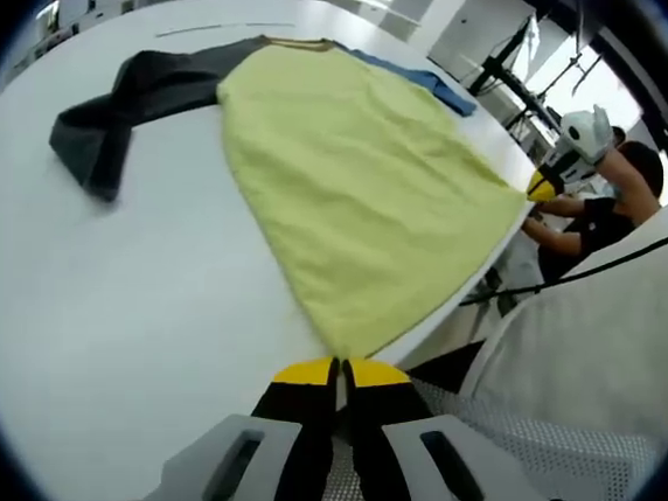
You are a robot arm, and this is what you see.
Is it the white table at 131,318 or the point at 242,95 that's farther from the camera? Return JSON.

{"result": "point at 242,95"}

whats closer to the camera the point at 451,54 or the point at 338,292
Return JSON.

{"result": "point at 338,292"}

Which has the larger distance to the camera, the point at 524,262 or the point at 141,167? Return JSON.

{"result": "point at 524,262"}

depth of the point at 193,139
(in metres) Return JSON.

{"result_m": 0.156}

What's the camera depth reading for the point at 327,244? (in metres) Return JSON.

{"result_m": 0.150}

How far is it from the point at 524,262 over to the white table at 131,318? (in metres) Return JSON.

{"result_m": 0.887}

